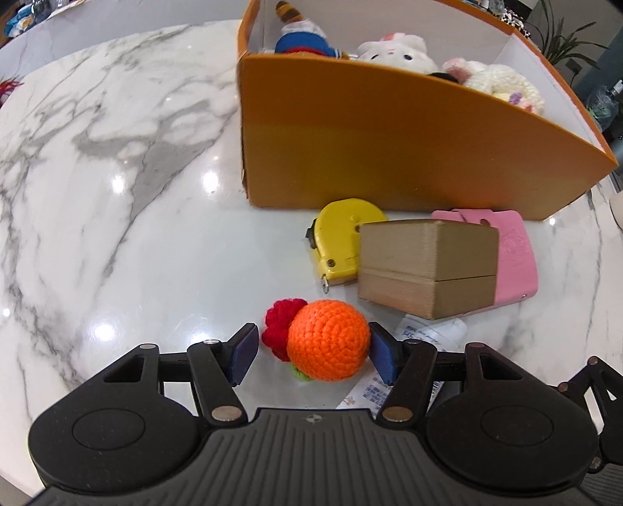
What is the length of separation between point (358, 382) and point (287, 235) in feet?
0.322

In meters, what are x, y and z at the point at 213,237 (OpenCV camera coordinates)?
(-0.062, -0.012, 0.176)

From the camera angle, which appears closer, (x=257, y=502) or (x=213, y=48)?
(x=257, y=502)

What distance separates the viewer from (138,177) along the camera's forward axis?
0.184 m

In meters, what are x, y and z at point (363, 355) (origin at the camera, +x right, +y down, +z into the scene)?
(0.022, 0.042, 0.118)

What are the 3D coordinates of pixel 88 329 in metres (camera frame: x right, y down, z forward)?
(-0.145, 0.048, 0.143)

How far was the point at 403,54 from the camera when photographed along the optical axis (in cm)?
17.1

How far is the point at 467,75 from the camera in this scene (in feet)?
0.556

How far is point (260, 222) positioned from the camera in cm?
18.3

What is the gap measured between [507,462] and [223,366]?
8.7cm

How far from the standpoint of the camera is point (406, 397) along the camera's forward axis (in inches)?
2.55

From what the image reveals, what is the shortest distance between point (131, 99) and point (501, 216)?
1.129ft

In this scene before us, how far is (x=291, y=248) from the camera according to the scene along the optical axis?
0.179m

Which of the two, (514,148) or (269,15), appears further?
(269,15)

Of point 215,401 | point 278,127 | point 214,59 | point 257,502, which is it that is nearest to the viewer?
point 257,502

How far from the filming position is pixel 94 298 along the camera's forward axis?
0.150 metres

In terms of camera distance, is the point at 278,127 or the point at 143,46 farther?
the point at 143,46

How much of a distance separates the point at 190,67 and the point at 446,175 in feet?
0.866

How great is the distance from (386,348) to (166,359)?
0.259 feet

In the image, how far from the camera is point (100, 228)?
167 mm

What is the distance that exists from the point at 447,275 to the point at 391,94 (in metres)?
0.078

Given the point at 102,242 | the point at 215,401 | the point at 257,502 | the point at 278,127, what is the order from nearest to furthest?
the point at 257,502 → the point at 215,401 → the point at 278,127 → the point at 102,242

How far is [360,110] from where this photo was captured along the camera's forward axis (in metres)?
0.113
